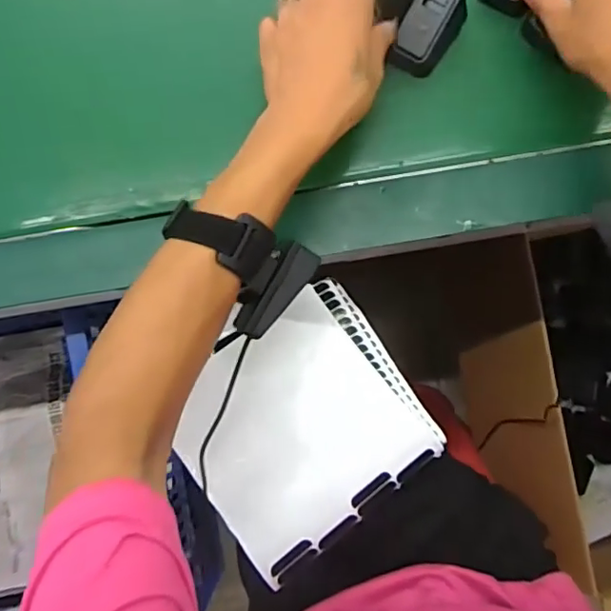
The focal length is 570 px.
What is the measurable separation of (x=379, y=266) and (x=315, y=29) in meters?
0.85

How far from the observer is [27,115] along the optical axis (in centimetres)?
205.6

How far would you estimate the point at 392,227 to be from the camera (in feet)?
1.43

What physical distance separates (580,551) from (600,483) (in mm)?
228

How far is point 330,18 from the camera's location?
1.220 ft

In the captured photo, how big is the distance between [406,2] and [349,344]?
268mm

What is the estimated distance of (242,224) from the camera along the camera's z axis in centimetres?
32.7

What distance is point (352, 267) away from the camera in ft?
3.95

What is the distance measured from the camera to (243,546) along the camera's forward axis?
1.368 ft

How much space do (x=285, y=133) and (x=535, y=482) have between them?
0.62 meters

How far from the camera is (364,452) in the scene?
44.4cm

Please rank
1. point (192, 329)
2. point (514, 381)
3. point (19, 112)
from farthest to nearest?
point (19, 112) > point (514, 381) > point (192, 329)

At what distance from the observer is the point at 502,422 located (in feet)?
2.64

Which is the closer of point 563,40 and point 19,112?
point 563,40

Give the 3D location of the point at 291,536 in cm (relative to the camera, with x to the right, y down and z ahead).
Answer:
(-1.0, 17.4, 42.6)

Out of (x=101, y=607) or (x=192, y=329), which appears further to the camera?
(x=192, y=329)

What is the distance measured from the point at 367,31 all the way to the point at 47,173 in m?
2.13

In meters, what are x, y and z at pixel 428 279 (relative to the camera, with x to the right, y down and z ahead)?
(0.257, -0.055, 1.181)

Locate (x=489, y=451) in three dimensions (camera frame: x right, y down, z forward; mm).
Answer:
(268, 213, 824)

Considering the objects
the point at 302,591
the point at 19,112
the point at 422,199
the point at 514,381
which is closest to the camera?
the point at 422,199

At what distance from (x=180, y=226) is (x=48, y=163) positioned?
212.2cm

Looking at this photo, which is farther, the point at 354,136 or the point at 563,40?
the point at 354,136

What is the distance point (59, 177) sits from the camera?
87.40 inches
